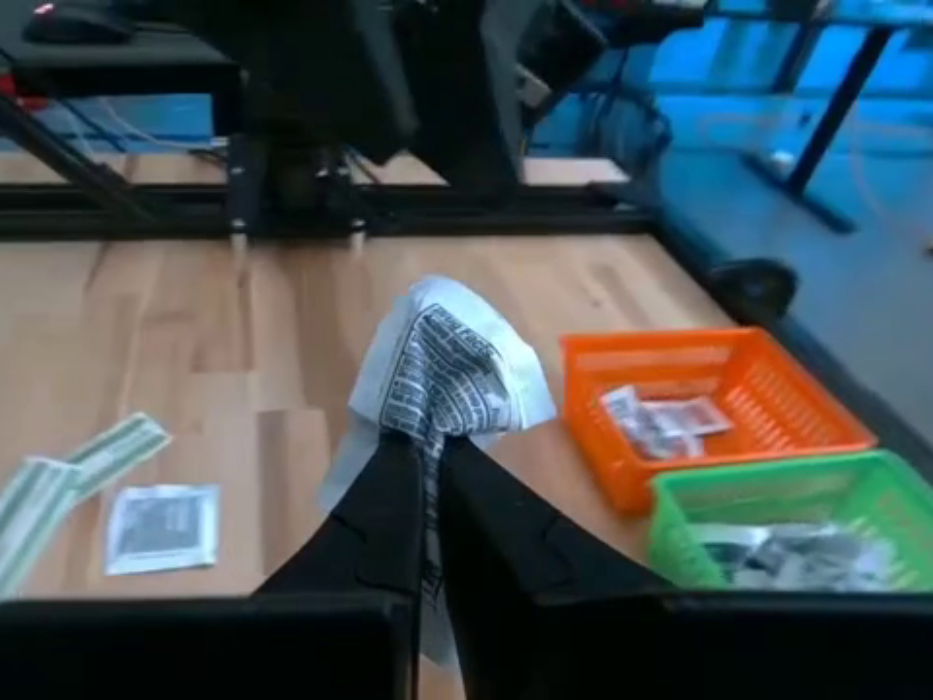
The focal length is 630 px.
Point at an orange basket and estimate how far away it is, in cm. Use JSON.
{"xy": [722, 362], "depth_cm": 44.4}
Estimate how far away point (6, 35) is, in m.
0.73
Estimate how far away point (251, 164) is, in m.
0.60
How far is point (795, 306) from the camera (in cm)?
218.9
